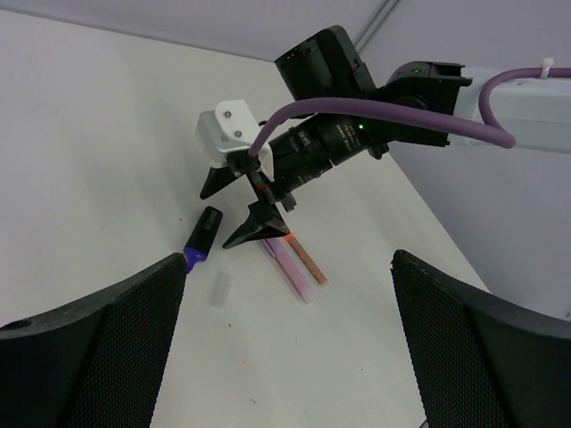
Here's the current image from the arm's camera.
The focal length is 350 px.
the point at (x=504, y=324) distance from viewpoint (cm) = 7.3
closest between the point at (x=125, y=374) and the point at (x=401, y=198) = point at (x=125, y=374)
the point at (x=298, y=36) → the point at (x=125, y=374) length (cm) = 82.4
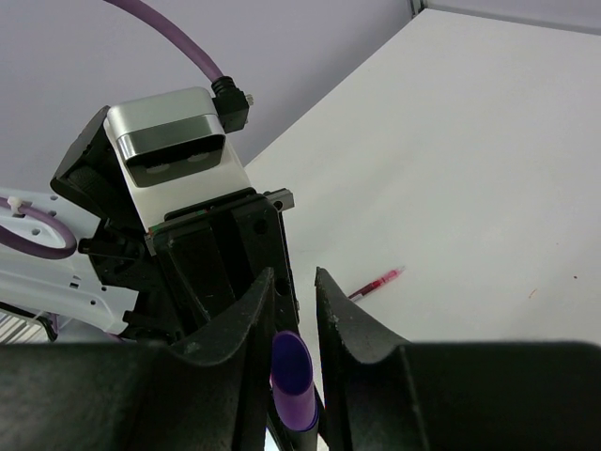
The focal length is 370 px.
the point at (x=82, y=262) distance from viewpoint (cm) = 37.6
closest between the point at (x=163, y=179) and the point at (x=434, y=57) = point at (x=163, y=179)
the point at (x=82, y=262) → the point at (x=37, y=423) length (cm) = 40.1
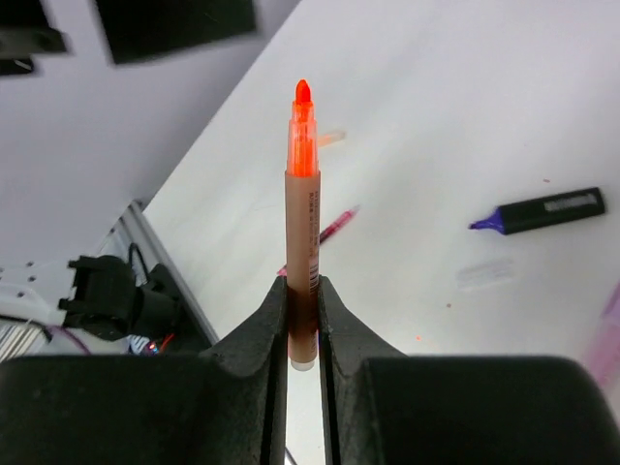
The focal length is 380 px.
the point at (x=65, y=314) distance from viewpoint (cm) = 40.2
closest between the point at (x=224, y=52) and the point at (x=523, y=403) = point at (x=523, y=403)
the point at (x=351, y=46) → the point at (x=202, y=120) length (cm) = 33.7
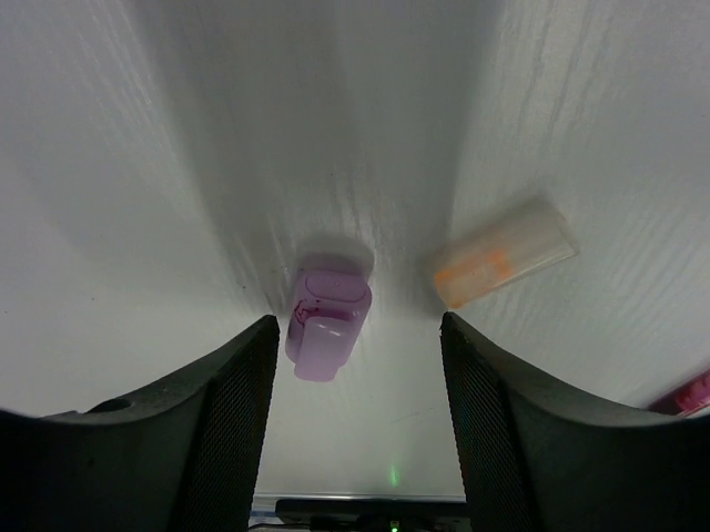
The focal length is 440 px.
the point at (x=102, y=341) distance from viewpoint (cm) = 17.8
closest between the point at (x=381, y=348) and the point at (x=330, y=172) = point at (x=330, y=172)
the point at (x=245, y=82) → the point at (x=381, y=348) length (cm) = 11.2
